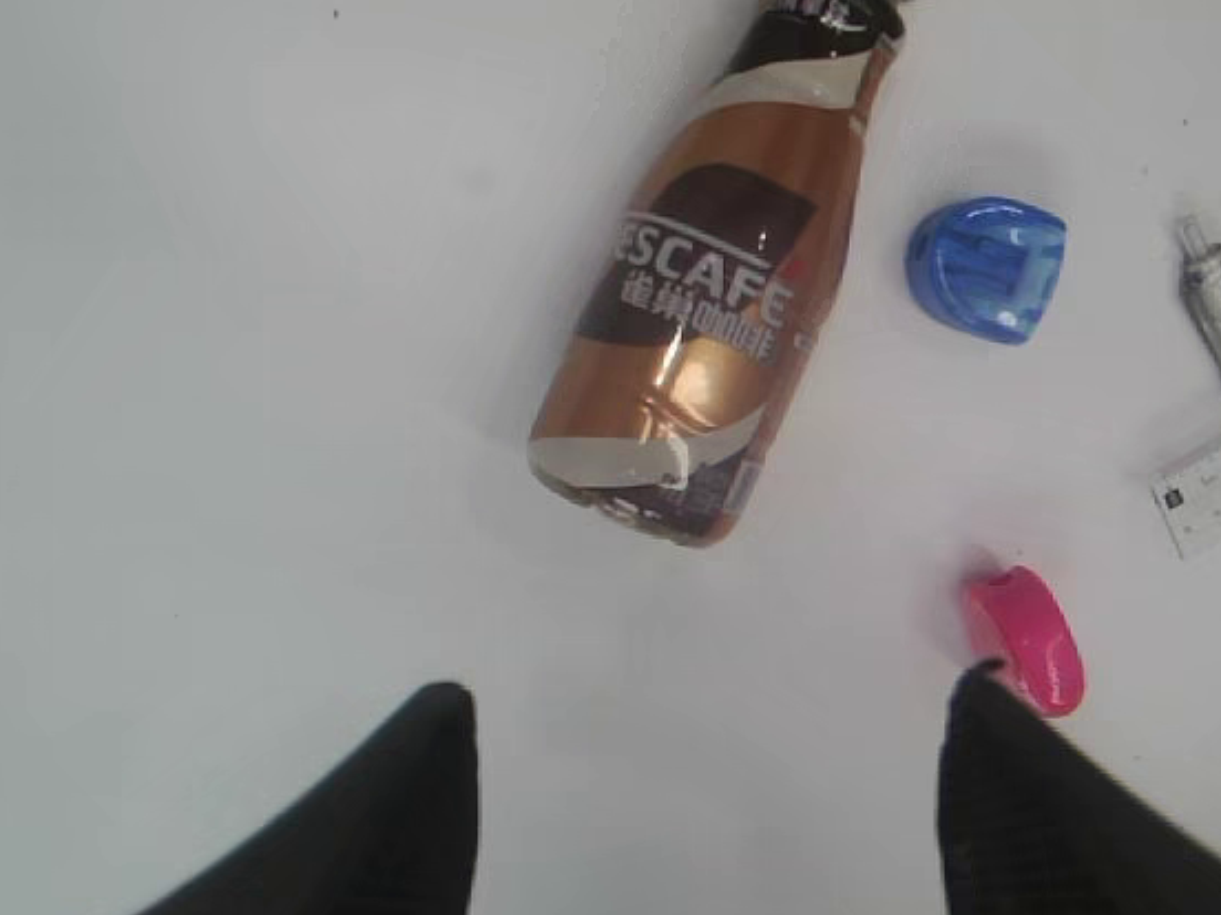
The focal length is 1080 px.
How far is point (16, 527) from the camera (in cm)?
28.9
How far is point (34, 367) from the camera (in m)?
0.28
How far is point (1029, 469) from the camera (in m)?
0.32
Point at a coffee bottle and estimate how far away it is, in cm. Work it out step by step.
Position in the image: (693, 312)
Endpoints: (636, 195), (839, 282)
Apparent size = √((839 - 636)² + (282 - 195)²) = 221 px
Real size ≈ 5.3 cm
Depth = focal length × real size / apparent size = 1080 × 5.3 / 221 = 25.9 cm
